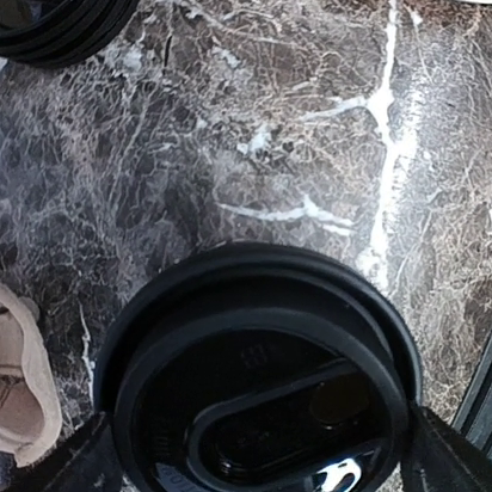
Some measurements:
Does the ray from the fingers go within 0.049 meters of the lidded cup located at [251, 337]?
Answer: yes
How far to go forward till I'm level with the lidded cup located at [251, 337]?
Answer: about 0.6 centimeters
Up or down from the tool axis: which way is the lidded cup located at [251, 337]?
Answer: up
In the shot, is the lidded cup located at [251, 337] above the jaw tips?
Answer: yes
